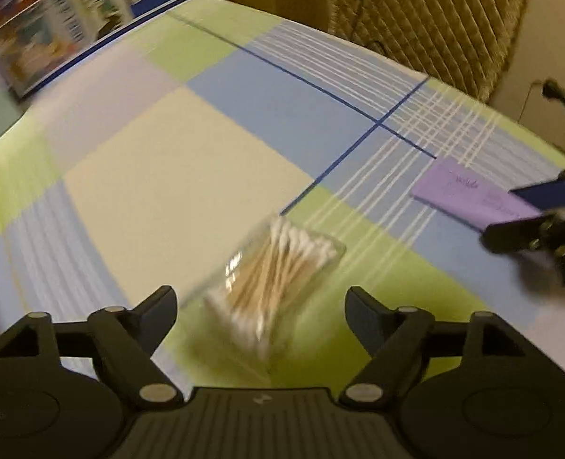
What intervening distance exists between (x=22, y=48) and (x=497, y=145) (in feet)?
1.706

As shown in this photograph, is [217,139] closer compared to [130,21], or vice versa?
[217,139]

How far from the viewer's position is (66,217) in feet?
0.801

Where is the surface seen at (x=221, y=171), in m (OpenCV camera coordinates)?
(-0.044, -0.042, 0.249)

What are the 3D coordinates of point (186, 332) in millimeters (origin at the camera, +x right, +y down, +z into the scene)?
(-55, 61, 195)

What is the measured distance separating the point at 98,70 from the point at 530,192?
44.4 cm

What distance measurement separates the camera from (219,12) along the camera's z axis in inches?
14.95

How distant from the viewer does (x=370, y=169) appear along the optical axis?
0.237m

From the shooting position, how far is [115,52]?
14.33 inches

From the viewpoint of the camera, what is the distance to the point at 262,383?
0.177 meters

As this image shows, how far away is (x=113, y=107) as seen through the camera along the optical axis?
1.005 feet

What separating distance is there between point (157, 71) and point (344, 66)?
193 millimetres

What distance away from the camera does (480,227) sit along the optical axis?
0.649 feet

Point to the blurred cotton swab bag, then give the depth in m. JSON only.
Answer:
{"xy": [275, 270], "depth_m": 0.208}

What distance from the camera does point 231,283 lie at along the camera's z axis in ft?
0.679

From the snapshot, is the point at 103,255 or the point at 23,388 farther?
the point at 103,255

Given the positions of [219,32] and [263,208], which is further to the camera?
[219,32]

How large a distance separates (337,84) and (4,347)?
29.5 cm
